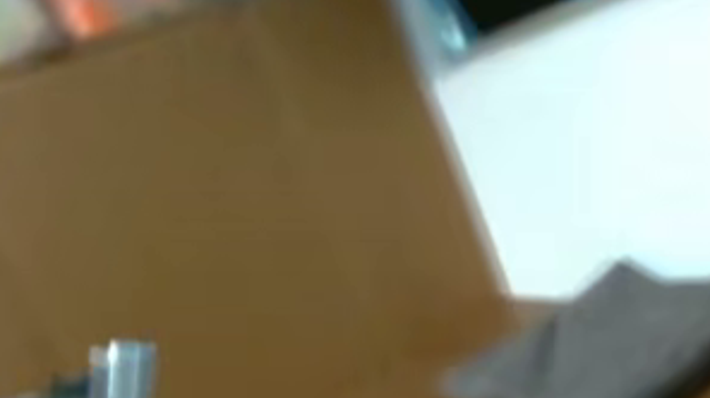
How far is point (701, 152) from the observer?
0.734 metres

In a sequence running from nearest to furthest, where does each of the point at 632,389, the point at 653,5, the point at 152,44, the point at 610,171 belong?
the point at 632,389
the point at 653,5
the point at 610,171
the point at 152,44

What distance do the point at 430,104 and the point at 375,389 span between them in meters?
0.427

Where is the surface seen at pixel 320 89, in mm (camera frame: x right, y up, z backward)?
(-43, 150, -1112)

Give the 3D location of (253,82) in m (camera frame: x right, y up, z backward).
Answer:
(-0.129, 0.153, -1.078)

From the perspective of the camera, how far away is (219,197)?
105.2 cm

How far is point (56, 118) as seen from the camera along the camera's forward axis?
99.1 cm

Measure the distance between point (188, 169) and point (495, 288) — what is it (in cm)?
48.4

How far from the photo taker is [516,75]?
93.8 centimetres

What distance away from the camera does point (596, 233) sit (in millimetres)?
926

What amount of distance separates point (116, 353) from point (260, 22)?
0.711 metres

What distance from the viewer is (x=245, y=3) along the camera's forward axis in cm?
108.4

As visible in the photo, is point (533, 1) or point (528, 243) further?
point (528, 243)

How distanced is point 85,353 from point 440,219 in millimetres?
511

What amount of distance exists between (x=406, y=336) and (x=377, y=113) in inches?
12.84

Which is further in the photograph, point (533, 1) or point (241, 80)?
point (241, 80)

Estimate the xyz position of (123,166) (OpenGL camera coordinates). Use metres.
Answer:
(-0.279, 0.038, -1.014)

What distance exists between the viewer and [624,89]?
79.3cm

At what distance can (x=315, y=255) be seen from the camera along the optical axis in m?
1.094

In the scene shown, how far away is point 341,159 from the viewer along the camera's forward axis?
1.115 metres

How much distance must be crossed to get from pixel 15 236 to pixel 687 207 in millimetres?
761

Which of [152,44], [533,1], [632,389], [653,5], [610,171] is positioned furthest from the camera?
[152,44]

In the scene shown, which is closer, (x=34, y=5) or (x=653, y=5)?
(x=653, y=5)
